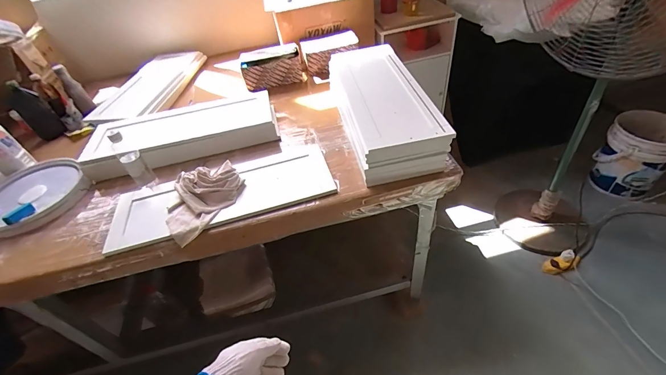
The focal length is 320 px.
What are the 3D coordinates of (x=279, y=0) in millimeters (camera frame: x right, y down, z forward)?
(-233, -808, 1381)

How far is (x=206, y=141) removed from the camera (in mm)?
1027

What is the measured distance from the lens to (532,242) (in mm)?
1618

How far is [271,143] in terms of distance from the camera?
107.8 centimetres

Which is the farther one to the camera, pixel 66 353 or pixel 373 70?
pixel 66 353

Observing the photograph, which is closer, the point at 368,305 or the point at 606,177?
the point at 368,305

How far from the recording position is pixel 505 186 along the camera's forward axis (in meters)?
1.950

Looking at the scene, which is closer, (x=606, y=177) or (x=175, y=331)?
(x=175, y=331)

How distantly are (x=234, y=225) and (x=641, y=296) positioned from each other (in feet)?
5.488

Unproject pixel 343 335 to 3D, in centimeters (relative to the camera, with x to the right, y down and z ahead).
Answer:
(4.4, 62.3, 134.3)

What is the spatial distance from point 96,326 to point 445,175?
55.32 inches

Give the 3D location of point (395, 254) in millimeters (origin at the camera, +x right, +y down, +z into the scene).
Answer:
(321, 341, 1630)

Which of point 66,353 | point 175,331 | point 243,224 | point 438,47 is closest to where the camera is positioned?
point 243,224

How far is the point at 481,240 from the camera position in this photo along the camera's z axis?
5.559 ft

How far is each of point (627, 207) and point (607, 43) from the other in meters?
1.150

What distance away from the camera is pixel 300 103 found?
126.0cm

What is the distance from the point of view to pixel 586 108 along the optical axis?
4.285ft

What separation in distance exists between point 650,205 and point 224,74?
8.114 ft

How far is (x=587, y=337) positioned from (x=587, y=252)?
0.519 meters

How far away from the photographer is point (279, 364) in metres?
0.532

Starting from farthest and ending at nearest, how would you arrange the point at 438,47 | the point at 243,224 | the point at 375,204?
the point at 438,47
the point at 375,204
the point at 243,224

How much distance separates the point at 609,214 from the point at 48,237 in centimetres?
247.4

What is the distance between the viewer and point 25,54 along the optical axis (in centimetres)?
124.1
